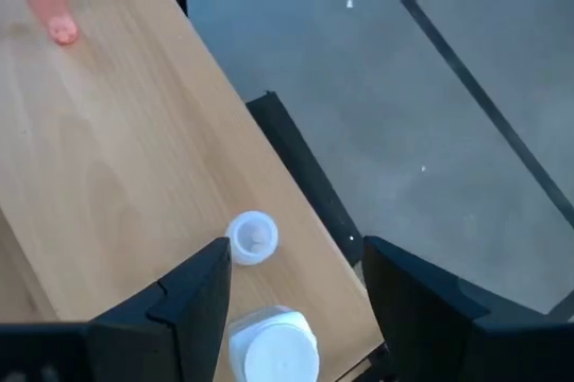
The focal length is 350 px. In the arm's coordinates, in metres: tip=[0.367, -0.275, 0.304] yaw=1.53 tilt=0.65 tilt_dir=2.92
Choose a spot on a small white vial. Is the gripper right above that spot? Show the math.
Small white vial: pixel (253, 236)
Spot straight below the gripper: (253, 275)
Offset right in the picture ≈ -0.007 m
Offset up in the picture ≈ 0.021 m
Picture right, in the arm's axes = (cos(yaw), sin(yaw)) = (cos(1.53), sin(1.53)) = (0.041, 0.999)
Picture up, in the arm's axes = (-sin(yaw), cos(yaw)) = (-0.999, 0.041)
Move = offset right × picture right + offset up × picture up = -0.007 × (0.041, 0.999) + 0.021 × (-0.999, 0.041) = (-0.021, -0.006) m
Target = tip + move = (0.367, -0.275) + (-0.021, -0.006) = (0.346, -0.281) m
Distance to move = √((-0.021)² + (-0.006)²) = 0.022 m
Lined up (within 0.02 m)? 0.022 ≥ 0.02, so no
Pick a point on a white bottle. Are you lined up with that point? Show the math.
White bottle: pixel (273, 348)
Spot straight below the gripper: (253, 275)
Offset right in the picture ≈ 0.003 m
Offset up in the picture ≈ -0.040 m
Picture right, in the arm's axes = (cos(yaw), sin(yaw)) = (cos(1.53), sin(1.53)) = (0.041, 0.999)
Picture up, in the arm's axes = (-sin(yaw), cos(yaw)) = (-0.999, 0.041)
Move = offset right × picture right + offset up × picture up = 0.003 × (0.041, 0.999) + (-0.040) × (-0.999, 0.041) = (0.040, 0.001) m
Target = tip + move = (0.367, -0.275) + (0.040, 0.001) = (0.407, -0.274) m
Distance to move = √(0.040² + 0.001²) = 0.040 m
Lined up (within 0.02 m)? 0.040 ≥ 0.02, so no
